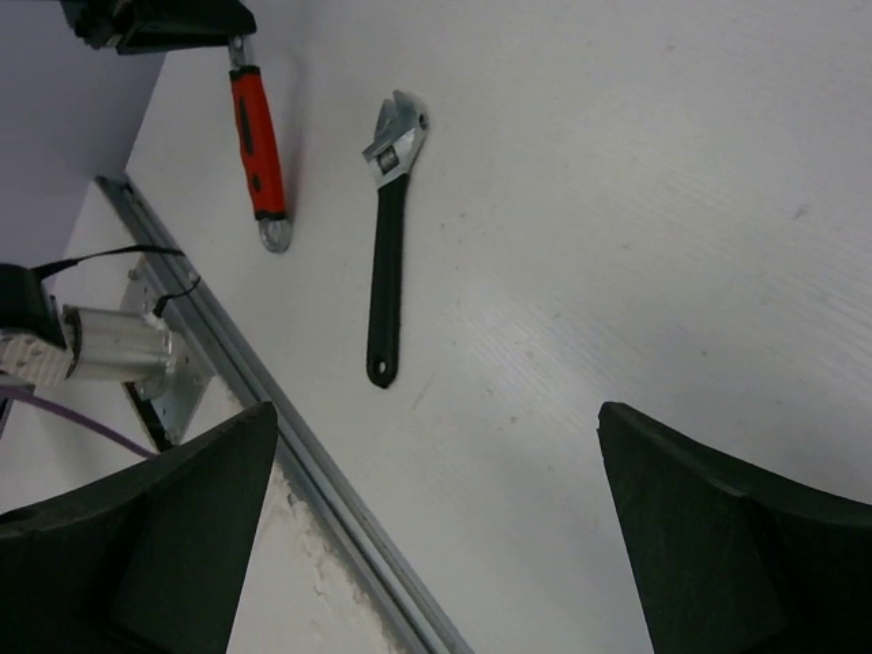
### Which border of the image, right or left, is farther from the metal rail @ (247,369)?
Right

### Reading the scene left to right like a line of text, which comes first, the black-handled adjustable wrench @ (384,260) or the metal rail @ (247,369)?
The metal rail

